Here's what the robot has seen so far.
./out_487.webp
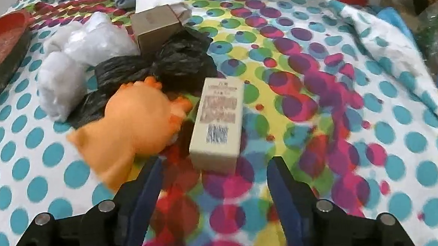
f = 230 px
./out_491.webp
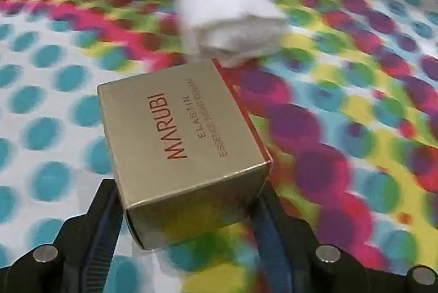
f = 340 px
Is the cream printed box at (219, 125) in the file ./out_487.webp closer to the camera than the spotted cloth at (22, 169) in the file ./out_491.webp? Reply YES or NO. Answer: YES
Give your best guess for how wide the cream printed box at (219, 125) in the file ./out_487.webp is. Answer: roughly 29 millimetres
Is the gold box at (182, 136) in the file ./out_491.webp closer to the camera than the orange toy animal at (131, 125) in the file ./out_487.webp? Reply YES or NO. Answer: YES
